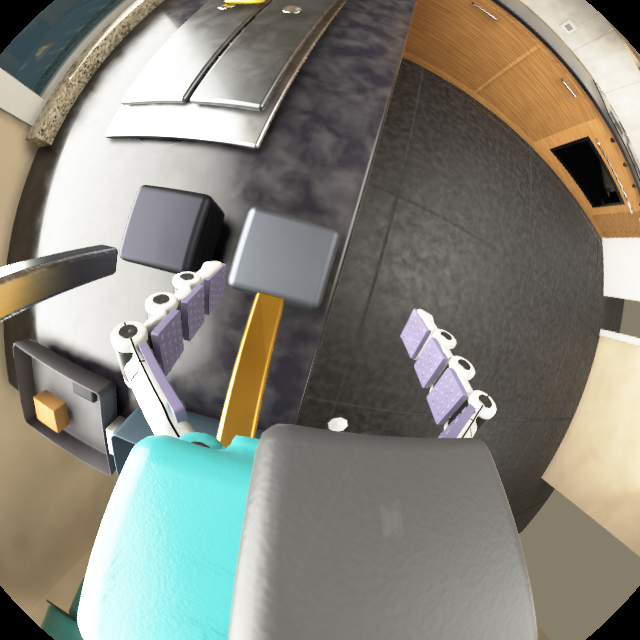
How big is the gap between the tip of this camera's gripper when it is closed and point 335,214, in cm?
21.2

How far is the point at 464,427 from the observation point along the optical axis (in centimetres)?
7.5

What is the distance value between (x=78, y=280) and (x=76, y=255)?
16 millimetres

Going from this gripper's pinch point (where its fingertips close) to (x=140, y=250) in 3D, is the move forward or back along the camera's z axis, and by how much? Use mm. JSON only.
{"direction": "forward", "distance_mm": 61}

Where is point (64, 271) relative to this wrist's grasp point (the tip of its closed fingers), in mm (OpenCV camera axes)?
(-150, -17, -59)

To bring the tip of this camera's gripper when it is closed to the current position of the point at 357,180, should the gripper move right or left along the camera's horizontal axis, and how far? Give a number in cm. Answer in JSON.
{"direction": "right", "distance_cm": 5.3}

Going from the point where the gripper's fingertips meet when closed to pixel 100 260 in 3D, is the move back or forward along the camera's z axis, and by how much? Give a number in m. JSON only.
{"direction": "back", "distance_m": 0.025}

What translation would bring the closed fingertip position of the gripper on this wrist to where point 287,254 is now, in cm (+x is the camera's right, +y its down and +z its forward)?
(-3.1, -5.2, 8.8)

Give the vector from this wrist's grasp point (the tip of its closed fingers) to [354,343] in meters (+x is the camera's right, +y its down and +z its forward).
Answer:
(0.181, 0.135, 1.155)

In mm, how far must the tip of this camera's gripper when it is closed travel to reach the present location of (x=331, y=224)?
204

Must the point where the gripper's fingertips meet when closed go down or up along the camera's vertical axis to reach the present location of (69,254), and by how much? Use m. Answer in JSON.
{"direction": "up", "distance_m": 0.030}

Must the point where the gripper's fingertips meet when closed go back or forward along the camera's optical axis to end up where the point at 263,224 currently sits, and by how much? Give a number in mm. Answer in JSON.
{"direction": "forward", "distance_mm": 79}

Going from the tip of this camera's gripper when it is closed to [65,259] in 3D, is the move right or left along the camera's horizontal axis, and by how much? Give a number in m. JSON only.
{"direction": "left", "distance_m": 0.150}

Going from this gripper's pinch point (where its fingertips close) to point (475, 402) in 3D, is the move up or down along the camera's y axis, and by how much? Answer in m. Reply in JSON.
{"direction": "down", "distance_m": 0.045}

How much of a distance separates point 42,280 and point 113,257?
2.82 inches

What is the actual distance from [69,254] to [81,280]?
0.02 m

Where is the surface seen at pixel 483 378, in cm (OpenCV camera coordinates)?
(117.8, 42.2, 150.8)

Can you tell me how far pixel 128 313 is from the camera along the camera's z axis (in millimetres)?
289

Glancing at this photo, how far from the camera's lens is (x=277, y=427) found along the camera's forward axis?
2.4 centimetres

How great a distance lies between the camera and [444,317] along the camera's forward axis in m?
1.37
